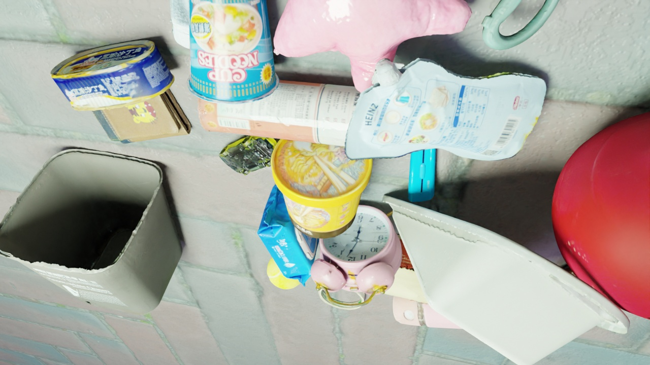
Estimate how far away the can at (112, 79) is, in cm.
55.6
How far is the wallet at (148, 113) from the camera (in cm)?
62.6
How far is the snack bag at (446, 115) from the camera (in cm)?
46.5
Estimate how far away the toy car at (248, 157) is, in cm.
62.9
